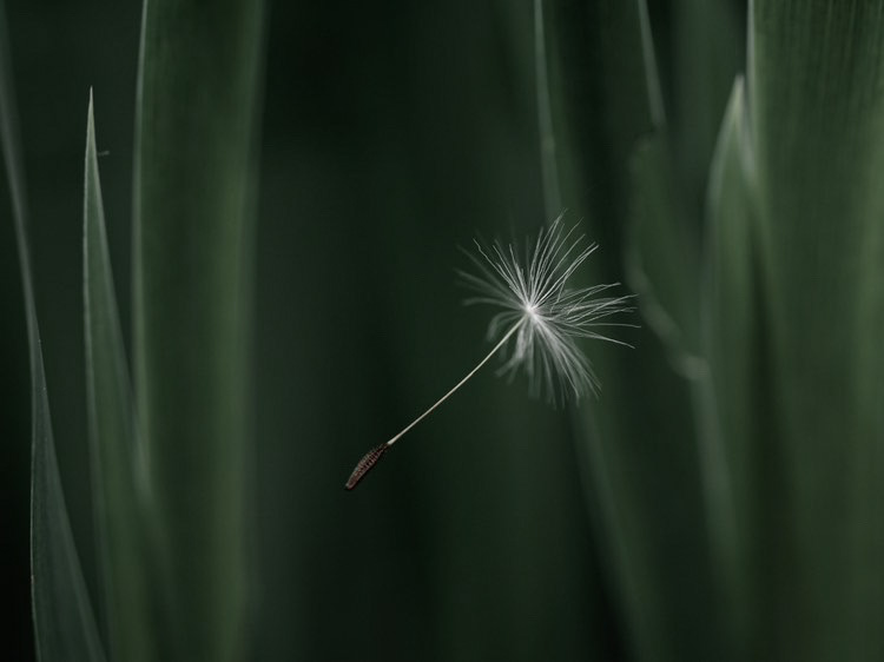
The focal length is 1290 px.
Operator: The thin seed stem located at (460, 383) is how far from the dandelion seed located at (534, 318) in millimetres?
Robot: 8 mm
Operator: Please compute the straight-line distance between the green leaf located at (740, 392) and the point at (790, 512). (in millimetres)
Robot: 7 mm
Operator: Please report the distance between the lens and the thin seed stem located at (460, 383). (in millimetres)
Robot: 61 mm
Operator: How far does the point at (58, 537) sit from the point at (387, 57) in millimetres?
Robot: 32 mm
Operator: how far away is the point at (569, 278) from the camera in this shot
(in millimetres)
Robot: 69 mm
Operator: What's the depth of the dandelion seed located at (534, 318) in this frame in millimetres?
Robot: 67 mm
Operator: distance camera the green leaf located at (740, 392)
(in millimetres)
Robot: 71 mm
